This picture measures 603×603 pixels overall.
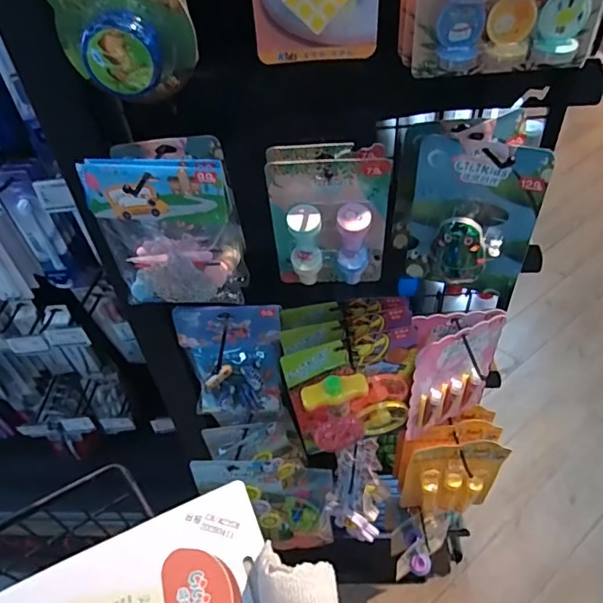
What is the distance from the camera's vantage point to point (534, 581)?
136.1 centimetres

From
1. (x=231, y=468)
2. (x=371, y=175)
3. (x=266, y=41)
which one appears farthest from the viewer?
(x=231, y=468)

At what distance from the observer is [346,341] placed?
0.54 m

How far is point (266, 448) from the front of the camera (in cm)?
73.5

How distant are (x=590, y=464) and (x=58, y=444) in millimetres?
1605

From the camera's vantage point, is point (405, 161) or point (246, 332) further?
point (246, 332)

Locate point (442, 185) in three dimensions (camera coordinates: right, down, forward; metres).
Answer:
(0.118, -0.098, 0.426)

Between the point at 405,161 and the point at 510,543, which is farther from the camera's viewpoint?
the point at 510,543

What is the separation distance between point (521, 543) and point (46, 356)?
136.7 cm

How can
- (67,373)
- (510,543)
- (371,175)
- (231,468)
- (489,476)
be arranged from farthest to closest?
(510,543) → (67,373) → (489,476) → (231,468) → (371,175)

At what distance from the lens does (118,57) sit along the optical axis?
0.36 metres

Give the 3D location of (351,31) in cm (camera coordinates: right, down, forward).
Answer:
(3.4, -17.9, 33.5)

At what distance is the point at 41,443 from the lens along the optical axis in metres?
1.46

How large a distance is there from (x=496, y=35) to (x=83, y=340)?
31.37 inches

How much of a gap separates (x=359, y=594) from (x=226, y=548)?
121.5 cm

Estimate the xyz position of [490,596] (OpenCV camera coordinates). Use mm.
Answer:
(503, 785, 1343)

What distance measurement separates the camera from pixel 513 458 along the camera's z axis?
164.4 centimetres

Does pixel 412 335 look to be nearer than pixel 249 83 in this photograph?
No

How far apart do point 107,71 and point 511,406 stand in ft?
5.65

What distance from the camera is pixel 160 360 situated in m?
0.76

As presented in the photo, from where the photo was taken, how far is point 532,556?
55.35 inches

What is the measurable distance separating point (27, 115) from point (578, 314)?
2.14m

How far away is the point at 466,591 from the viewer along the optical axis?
135.5cm
